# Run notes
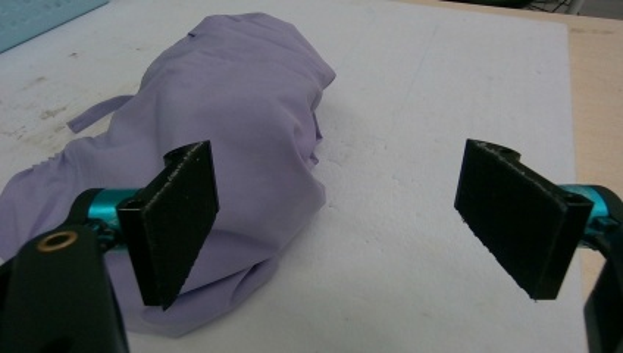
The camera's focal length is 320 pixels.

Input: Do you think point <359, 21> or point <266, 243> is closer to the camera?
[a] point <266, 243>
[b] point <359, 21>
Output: [a] point <266, 243>
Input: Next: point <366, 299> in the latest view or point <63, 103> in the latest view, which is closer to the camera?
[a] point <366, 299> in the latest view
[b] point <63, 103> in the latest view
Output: [a] point <366, 299> in the latest view
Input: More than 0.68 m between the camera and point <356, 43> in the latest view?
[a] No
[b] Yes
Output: [a] No
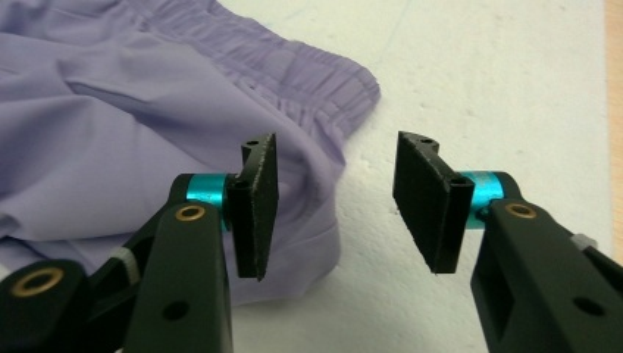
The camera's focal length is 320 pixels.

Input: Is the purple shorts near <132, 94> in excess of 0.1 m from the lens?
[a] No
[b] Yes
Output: [b] Yes
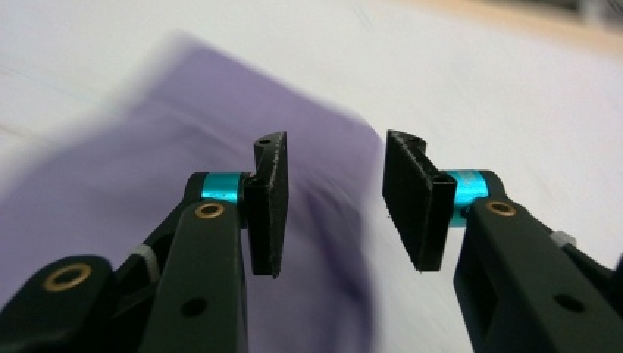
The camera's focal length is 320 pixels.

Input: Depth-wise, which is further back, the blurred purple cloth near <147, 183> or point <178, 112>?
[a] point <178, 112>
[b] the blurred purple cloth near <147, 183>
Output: [a] point <178, 112>
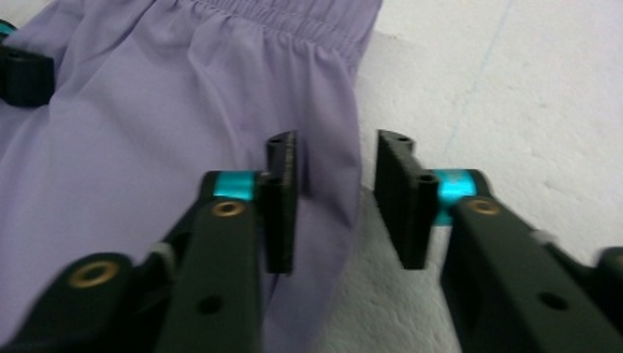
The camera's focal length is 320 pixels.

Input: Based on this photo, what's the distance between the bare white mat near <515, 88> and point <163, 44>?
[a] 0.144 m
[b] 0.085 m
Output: [a] 0.144 m
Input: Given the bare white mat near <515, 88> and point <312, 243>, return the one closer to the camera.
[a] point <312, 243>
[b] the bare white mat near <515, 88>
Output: [a] point <312, 243>
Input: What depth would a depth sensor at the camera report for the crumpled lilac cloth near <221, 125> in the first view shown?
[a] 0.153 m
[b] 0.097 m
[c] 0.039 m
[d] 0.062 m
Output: [a] 0.153 m
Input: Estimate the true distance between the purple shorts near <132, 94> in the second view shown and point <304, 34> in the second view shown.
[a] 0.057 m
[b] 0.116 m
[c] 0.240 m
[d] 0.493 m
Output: [b] 0.116 m
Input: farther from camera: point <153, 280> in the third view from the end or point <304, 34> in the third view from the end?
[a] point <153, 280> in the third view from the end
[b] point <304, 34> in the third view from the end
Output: [b] point <304, 34> in the third view from the end
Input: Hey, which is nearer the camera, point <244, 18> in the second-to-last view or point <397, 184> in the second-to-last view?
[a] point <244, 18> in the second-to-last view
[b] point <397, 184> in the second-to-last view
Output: [b] point <397, 184> in the second-to-last view
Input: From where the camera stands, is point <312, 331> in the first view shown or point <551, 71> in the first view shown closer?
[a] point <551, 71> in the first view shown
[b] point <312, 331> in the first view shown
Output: [b] point <312, 331> in the first view shown
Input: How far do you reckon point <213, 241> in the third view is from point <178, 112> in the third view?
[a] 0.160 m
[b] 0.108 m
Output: [a] 0.160 m
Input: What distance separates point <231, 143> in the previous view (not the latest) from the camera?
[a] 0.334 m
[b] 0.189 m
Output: [b] 0.189 m
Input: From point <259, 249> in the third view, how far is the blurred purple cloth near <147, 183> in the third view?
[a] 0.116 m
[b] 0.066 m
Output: [a] 0.116 m
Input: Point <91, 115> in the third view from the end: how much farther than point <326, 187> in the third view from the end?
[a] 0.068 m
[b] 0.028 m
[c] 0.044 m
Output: [b] 0.028 m
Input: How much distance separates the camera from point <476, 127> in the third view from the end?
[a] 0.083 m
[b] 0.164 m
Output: [b] 0.164 m
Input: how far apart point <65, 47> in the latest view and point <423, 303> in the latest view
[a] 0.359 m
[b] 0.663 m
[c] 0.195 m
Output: [c] 0.195 m
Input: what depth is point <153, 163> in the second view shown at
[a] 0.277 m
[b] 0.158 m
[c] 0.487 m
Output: [b] 0.158 m
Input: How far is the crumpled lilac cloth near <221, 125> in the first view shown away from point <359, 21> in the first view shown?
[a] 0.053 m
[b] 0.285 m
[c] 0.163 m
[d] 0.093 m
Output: [b] 0.285 m
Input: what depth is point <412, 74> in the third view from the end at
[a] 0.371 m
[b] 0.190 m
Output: [b] 0.190 m
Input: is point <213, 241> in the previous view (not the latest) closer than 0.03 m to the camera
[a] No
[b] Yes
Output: [a] No
